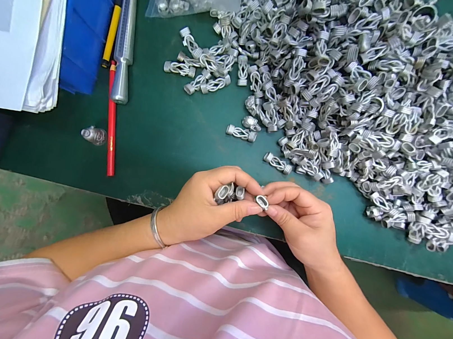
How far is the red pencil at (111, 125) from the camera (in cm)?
28.6
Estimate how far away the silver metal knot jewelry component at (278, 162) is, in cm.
29.7
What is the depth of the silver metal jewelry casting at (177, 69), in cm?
29.0
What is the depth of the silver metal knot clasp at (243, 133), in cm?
29.6
